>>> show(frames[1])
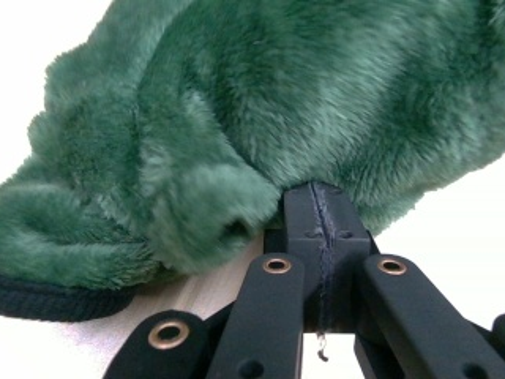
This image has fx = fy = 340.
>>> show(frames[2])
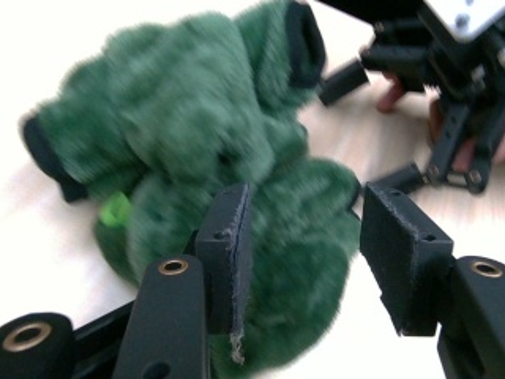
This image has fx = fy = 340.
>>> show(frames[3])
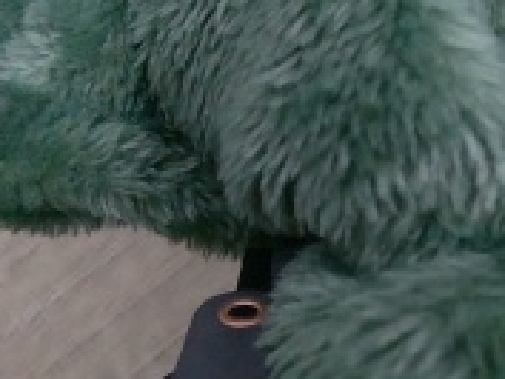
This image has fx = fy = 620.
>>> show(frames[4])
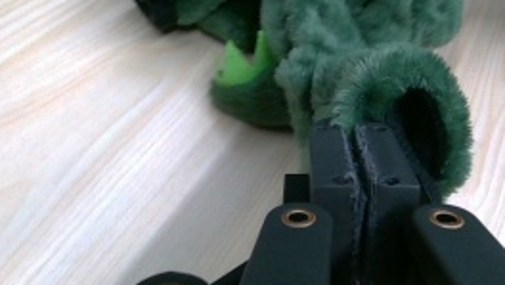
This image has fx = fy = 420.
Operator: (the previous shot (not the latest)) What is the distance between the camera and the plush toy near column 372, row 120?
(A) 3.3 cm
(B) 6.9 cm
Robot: B
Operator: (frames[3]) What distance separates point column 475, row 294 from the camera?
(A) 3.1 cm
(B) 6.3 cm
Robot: B
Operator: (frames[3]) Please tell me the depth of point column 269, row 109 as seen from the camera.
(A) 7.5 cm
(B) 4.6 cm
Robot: A
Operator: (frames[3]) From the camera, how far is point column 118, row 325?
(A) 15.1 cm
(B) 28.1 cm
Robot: B
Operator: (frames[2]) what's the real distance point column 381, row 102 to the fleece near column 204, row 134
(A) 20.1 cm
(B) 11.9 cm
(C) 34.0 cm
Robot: A
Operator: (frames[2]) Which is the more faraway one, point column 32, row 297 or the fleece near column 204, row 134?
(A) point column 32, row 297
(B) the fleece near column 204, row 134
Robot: A
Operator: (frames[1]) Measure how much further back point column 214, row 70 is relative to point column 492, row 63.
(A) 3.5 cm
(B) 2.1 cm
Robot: B
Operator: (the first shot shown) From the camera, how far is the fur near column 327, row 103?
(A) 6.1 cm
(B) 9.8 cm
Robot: B
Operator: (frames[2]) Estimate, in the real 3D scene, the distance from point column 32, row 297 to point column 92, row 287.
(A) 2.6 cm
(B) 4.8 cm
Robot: A
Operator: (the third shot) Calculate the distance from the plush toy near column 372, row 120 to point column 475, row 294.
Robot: 2.2 cm
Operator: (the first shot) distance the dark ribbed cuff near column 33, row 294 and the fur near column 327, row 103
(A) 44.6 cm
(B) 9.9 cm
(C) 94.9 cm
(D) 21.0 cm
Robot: B
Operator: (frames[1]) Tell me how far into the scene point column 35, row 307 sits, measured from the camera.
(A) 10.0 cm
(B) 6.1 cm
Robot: A
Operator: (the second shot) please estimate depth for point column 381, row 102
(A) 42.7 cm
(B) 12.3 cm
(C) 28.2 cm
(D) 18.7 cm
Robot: C
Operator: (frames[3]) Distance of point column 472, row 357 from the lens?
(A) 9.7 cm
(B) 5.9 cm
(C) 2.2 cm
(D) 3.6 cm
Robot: B
